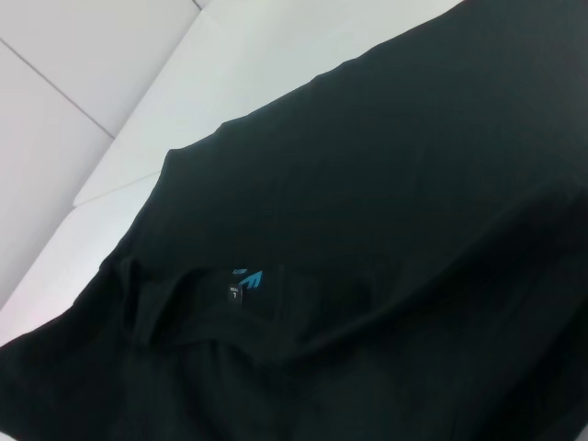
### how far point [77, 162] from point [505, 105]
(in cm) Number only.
85.4

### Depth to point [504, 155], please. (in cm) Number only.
34.2

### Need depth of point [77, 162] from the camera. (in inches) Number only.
40.5

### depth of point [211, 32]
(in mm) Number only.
1083

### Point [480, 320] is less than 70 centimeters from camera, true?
yes

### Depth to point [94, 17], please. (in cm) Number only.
107.4

